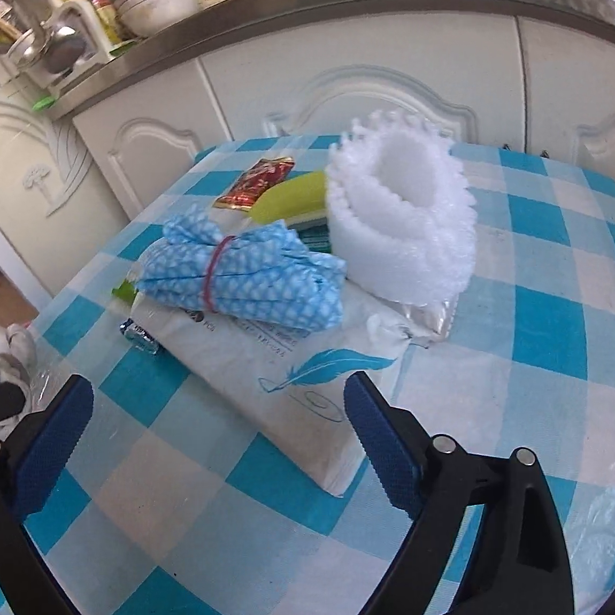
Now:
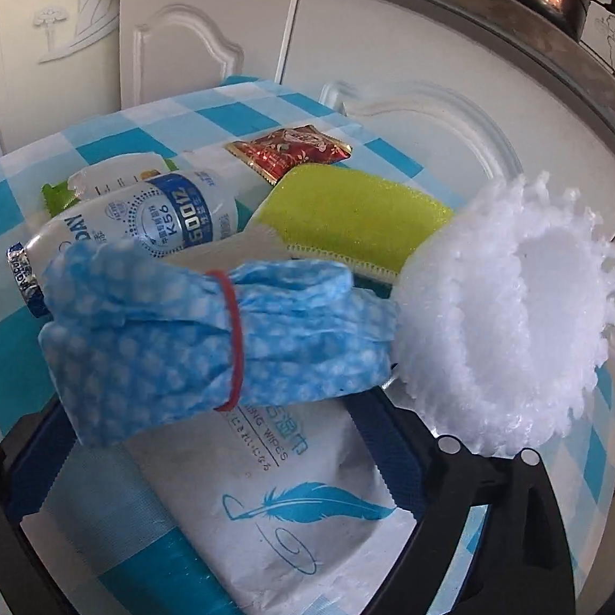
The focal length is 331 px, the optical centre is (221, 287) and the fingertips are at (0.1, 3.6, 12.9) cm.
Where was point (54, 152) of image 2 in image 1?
[104, 263]
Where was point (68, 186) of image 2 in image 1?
[129, 281]
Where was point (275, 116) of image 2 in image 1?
[238, 167]
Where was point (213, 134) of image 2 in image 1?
[203, 202]
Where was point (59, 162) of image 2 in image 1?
[111, 268]
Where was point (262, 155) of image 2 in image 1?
[237, 197]
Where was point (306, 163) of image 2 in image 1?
[268, 186]
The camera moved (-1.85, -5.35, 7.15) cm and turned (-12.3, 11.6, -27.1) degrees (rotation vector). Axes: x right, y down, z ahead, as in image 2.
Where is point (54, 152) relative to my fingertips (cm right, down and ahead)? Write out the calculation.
In image 1: (104, 263)
Lens distortion: too large to triangulate
Depth by eye ≈ 20.7 cm
Right of the camera ≈ -12.3 cm
Down from the camera ≈ -10.0 cm
From the fingertips = (right, down, depth) − fingertips = (-12.3, -10.0, 20.7) − (0.1, 3.6, 12.9) = (-12.4, -13.6, 7.8) cm
Between the fingers? no
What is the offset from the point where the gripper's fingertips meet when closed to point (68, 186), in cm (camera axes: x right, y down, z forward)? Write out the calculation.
In image 1: (129, 281)
Lens distortion: too large to triangulate
Depth by eye ≈ 16.2 cm
Right of the camera ≈ -8.4 cm
Down from the camera ≈ -5.5 cm
From the fingertips = (right, down, depth) − fingertips = (-8.4, -5.5, 16.2) − (0.1, 3.6, 12.9) = (-8.5, -9.1, 3.3) cm
Between the fingers? no
